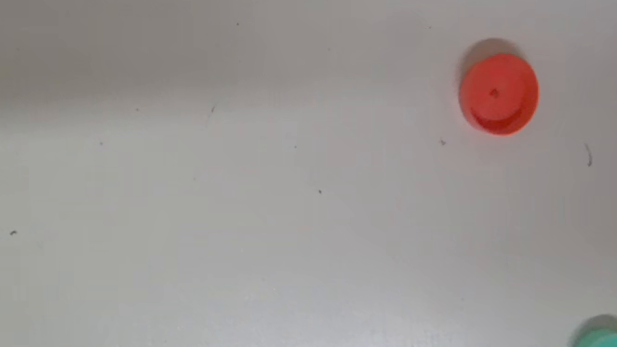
Is the loose red cap at 499,94 wider than 1.2 centimetres in width? Yes or no? -> yes
Which horizontal direction must the loose red cap at 499,94 itself travel to be centred in the picture? -> left
